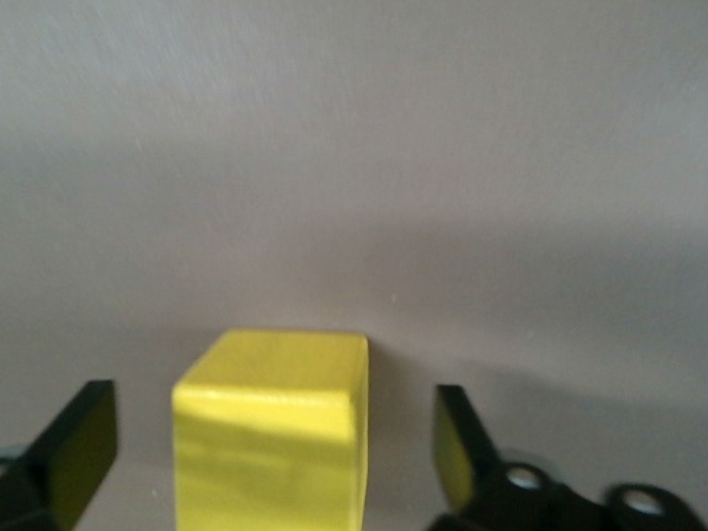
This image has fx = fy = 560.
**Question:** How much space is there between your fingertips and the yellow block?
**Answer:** 23 mm

